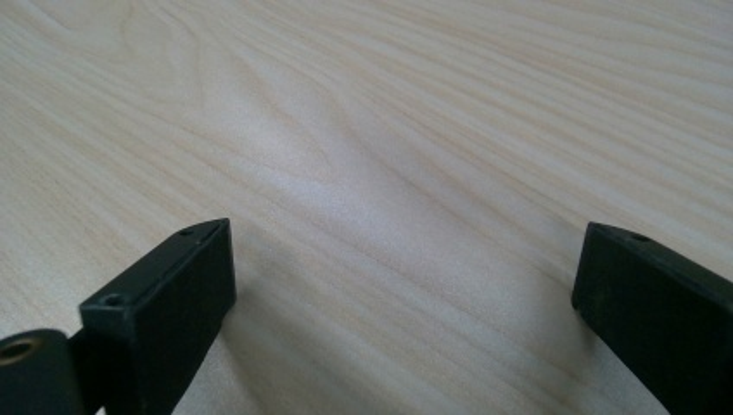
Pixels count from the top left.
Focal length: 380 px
1. Which is closer to where the photo was taken from, the point at (621, 35) or the point at (490, 336)?
The point at (490, 336) is closer to the camera.
2. how far apart the point at (621, 35) and the point at (490, 336)
They're about 13.3 centimeters apart.
3. What's the z-distance of the point at (445, 156) from the camera?
I'd estimate 12.0 centimeters.
4. I'm trying to tell which is farther from the camera, the point at (215, 393) or the point at (396, 45).
The point at (396, 45) is farther.
5. Distance of the point at (396, 45) relative to the point at (235, 21)?
About 6.6 centimeters.
6. How far back from the lens is the point at (291, 49)?
14.3 centimeters.
